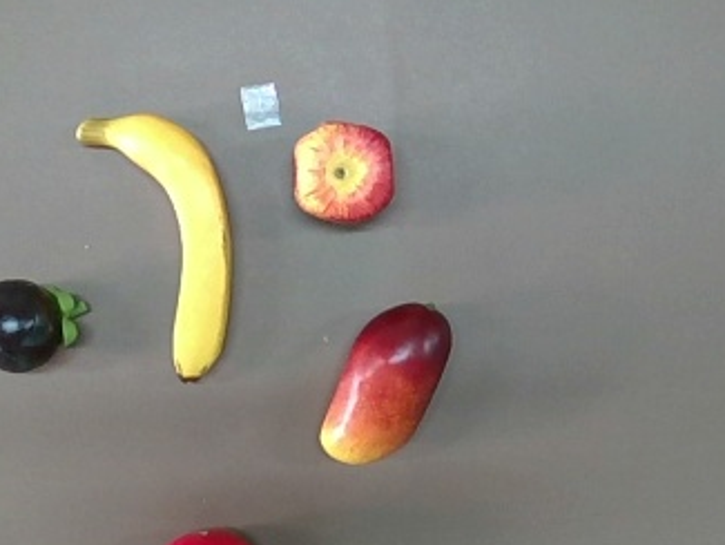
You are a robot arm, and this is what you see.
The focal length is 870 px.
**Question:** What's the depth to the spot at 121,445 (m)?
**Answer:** 0.614 m from the camera.

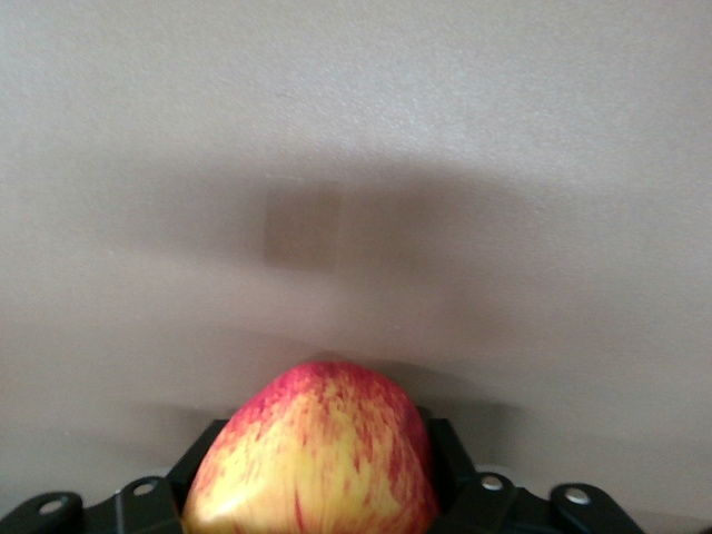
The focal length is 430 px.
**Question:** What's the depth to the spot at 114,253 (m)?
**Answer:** 0.139 m from the camera.

